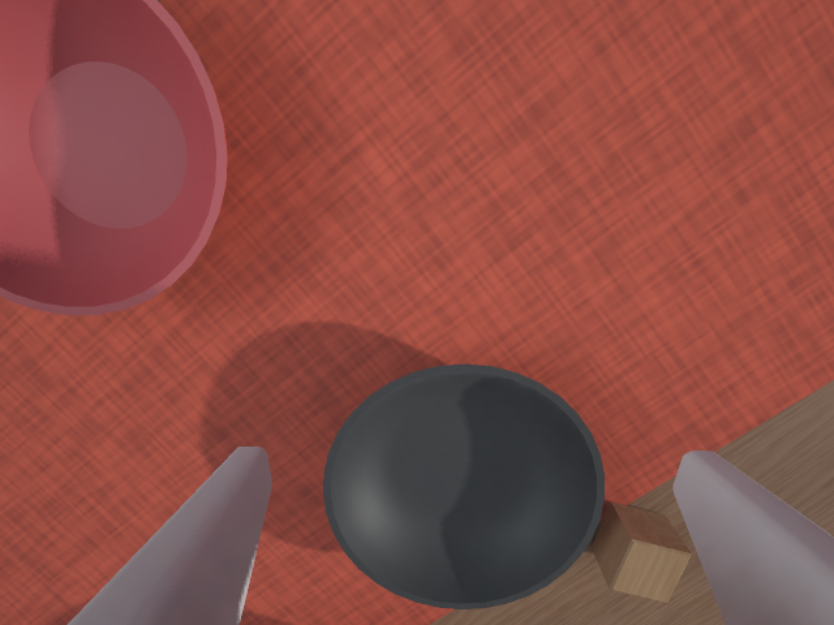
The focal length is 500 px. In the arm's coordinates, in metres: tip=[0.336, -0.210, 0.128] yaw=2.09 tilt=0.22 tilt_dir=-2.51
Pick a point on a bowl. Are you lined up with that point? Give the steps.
Bowl: pixel (464, 486)
Going straight down, the gripper lands at: (458, 366)
Gap right in the picture ≈ 0.005 m
Gap up in the picture ≈ -0.063 m
Picture right, in the arm's axes = (cos(yaw), sin(yaw)) = (cos(2.09), sin(2.09)) = (-0.496, 0.868)
Picture up, in the arm's axes = (-sin(yaw), cos(yaw)) = (-0.868, -0.496)
Move = gap right × picture right + gap up × picture up = 0.005 × (-0.496, 0.868) + (-0.063) × (-0.868, -0.496) = (0.052, 0.036) m
Goal = tip + move = (0.336, -0.210) + (0.052, 0.036) = (0.388, -0.174) m
Distance to move = √(0.052² + 0.036²) = 0.063 m
Lined up (within 0.02 m)? 0.063 ≥ 0.02, so no
